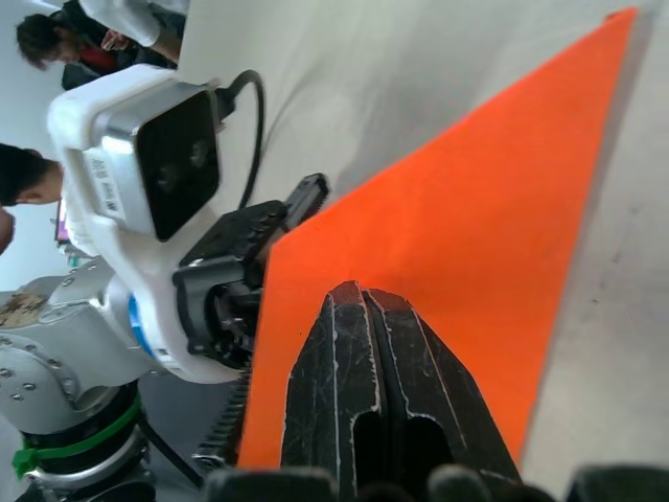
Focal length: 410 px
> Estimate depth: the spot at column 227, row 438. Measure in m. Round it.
~0.13 meters
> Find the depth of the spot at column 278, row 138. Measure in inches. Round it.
~11 inches
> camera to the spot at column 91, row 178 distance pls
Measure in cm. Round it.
~12 centimeters
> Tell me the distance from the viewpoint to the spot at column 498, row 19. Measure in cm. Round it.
~14 centimeters
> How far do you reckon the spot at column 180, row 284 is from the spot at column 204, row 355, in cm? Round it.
~3 centimeters
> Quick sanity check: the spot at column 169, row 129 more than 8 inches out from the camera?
no
